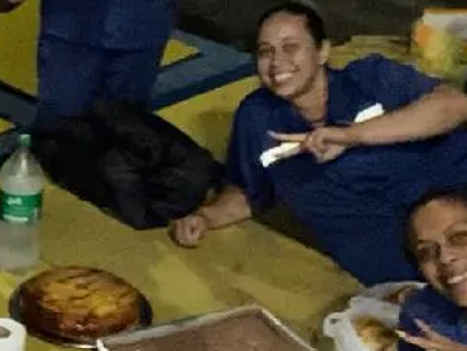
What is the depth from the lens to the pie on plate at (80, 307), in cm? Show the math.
Opposite edges: (8, 302), (152, 312)
Real size across the line of sight ~ 26.1 cm
Size in pixels = sqrt((152 - 8)**2 + (312 - 302)**2) = 144 px
Focal length ~ 1230 px
Depth = focal length * real size / size in pixels = 1230 * 26.1 / 144 = 222.9 cm
